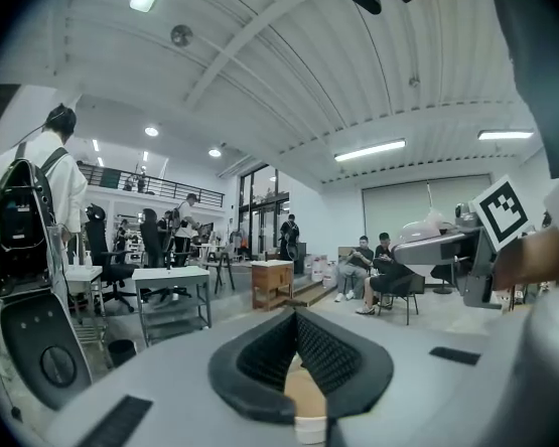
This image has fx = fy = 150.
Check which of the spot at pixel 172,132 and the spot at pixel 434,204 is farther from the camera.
the spot at pixel 172,132
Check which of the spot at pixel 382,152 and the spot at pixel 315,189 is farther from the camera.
the spot at pixel 315,189
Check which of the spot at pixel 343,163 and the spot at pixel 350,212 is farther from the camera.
the spot at pixel 350,212
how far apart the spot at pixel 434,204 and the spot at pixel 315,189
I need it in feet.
10.3 ft
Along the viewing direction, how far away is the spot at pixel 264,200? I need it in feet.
21.1 ft
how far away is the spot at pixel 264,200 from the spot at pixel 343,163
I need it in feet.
12.8 ft
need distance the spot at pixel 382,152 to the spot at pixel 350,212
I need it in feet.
5.8 ft
